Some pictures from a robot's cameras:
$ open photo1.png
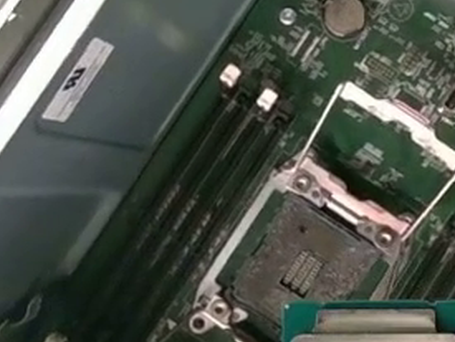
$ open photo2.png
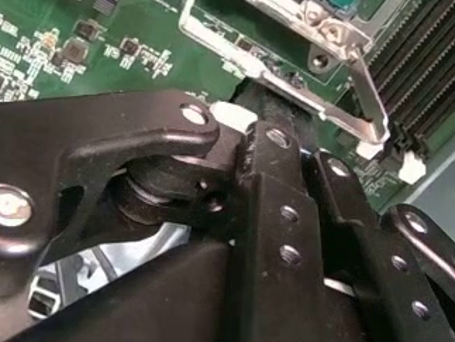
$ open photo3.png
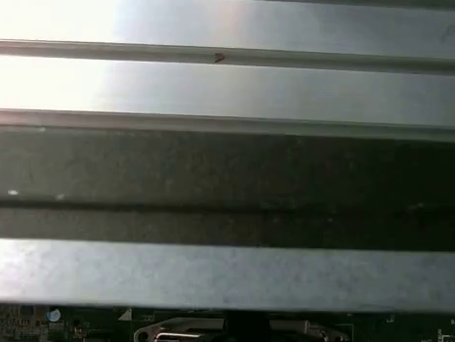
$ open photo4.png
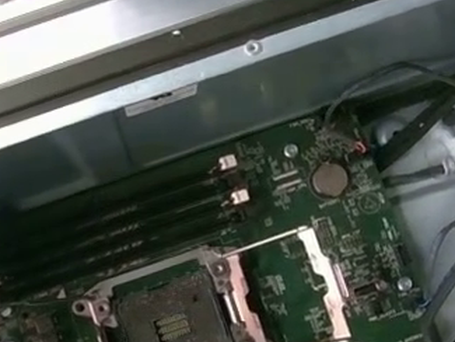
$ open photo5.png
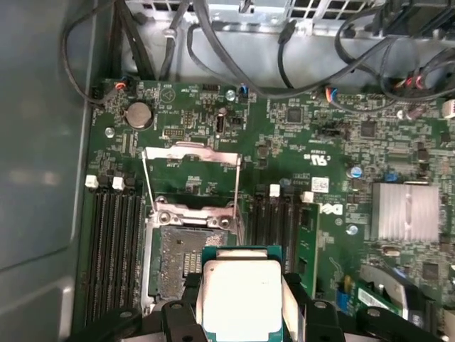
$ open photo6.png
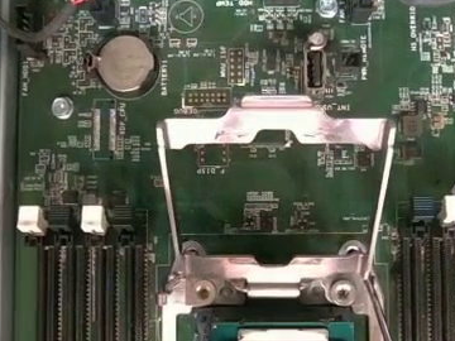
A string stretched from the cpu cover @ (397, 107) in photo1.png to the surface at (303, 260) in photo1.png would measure 8.5 cm.
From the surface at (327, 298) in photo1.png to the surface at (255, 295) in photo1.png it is 3.3 cm.
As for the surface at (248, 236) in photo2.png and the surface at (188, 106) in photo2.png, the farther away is the surface at (188, 106) in photo2.png.
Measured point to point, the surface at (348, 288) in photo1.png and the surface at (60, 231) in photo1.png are 13.0 cm apart.
